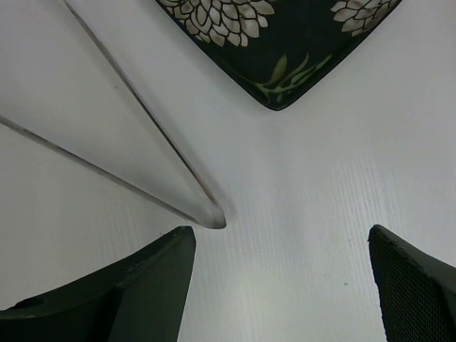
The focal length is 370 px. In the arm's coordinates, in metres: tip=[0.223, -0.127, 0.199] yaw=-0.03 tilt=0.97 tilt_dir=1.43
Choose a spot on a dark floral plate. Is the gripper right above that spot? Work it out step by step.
Dark floral plate: at (276, 23)
Going straight down, the gripper lands at: (247, 228)
Gap right in the image ≈ 0.023 m
Gap up in the image ≈ 0.188 m
Image right, in the arm's axes = (cos(yaw), sin(yaw)) = (cos(-0.03), sin(-0.03)) = (1.000, -0.030)
Image up, in the arm's axes = (-sin(yaw), cos(yaw)) = (0.030, 1.000)
Move = gap right × image right + gap up × image up = 0.023 × (1.000, -0.030) + 0.188 × (0.030, 1.000) = (0.029, 0.187) m
Target = tip + move = (0.223, -0.127) + (0.029, 0.187) = (0.252, 0.060) m
Length of the move = √(0.029² + 0.187²) = 0.189 m
Lined up (within 0.02 m)? 0.189 ≥ 0.02, so no
